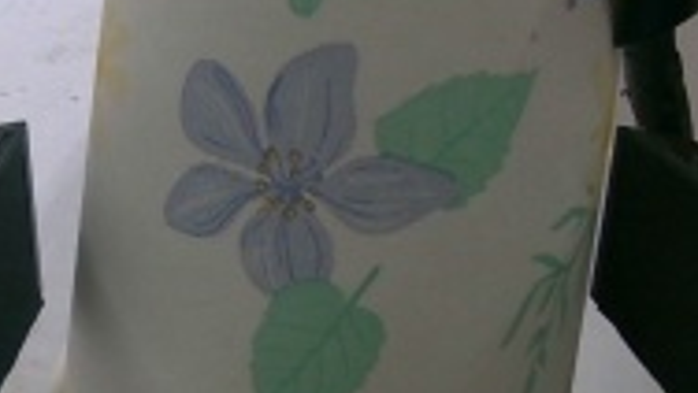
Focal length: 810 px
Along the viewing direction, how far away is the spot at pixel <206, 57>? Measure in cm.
The camera is 7.3 centimeters from the spot at pixel <206, 57>.
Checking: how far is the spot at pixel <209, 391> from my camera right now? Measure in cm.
Maybe 8.1 centimeters.
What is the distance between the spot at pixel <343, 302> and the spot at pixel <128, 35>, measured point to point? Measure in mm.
I get 34 millimeters.
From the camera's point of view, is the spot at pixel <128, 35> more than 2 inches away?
yes
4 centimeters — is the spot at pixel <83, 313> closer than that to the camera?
no
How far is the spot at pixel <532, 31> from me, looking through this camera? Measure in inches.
Looks like 2.9 inches.
